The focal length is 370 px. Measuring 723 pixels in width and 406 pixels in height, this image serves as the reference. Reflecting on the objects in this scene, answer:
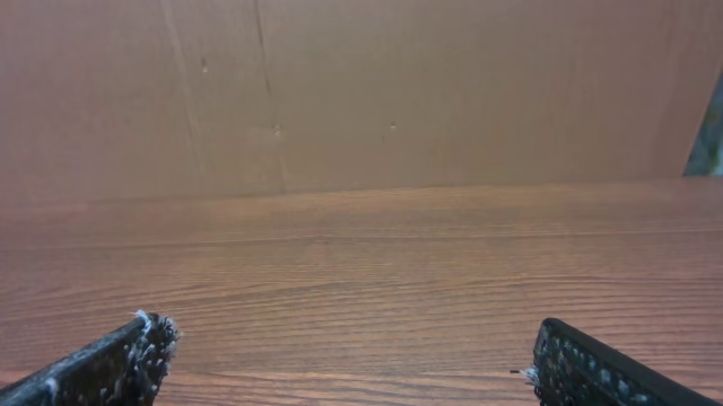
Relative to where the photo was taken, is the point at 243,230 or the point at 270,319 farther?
the point at 243,230

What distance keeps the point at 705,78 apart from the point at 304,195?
627mm

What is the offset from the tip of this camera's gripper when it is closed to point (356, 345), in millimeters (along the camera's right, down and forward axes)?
(-2, 93, 231)

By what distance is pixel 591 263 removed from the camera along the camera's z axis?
404 mm

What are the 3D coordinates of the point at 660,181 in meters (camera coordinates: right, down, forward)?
(0.477, -0.032, 0.574)

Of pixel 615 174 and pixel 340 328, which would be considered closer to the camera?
pixel 340 328

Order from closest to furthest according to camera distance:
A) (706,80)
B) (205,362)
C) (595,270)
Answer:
(205,362)
(595,270)
(706,80)

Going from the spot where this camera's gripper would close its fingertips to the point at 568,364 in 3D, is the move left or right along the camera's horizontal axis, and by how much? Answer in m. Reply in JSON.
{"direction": "right", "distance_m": 0.047}

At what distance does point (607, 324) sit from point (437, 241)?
0.647 feet

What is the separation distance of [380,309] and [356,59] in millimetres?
375

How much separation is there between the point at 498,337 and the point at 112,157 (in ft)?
2.238

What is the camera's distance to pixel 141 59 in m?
0.576

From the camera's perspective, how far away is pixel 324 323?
35.5cm

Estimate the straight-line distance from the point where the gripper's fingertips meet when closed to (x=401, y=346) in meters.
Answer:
0.247

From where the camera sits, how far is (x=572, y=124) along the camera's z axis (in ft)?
1.863

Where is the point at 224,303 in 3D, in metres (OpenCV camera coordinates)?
(-0.144, 0.110, 0.391)

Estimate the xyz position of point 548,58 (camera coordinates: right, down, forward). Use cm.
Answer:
(27.8, -21.0, 53.2)

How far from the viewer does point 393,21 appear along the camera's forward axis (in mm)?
529

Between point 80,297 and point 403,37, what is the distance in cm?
53.7

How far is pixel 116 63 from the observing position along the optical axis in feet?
1.906

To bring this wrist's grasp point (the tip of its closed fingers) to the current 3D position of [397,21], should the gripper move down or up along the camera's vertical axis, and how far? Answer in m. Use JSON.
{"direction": "up", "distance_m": 0.295}

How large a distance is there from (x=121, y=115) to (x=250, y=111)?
0.226 m

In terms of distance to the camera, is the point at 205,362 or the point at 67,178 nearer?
the point at 205,362

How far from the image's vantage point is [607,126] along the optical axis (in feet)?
1.854

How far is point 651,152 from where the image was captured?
576 millimetres

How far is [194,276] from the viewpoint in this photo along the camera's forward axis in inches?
17.40

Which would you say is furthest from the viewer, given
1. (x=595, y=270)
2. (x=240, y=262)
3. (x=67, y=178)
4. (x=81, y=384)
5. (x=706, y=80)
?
(x=67, y=178)
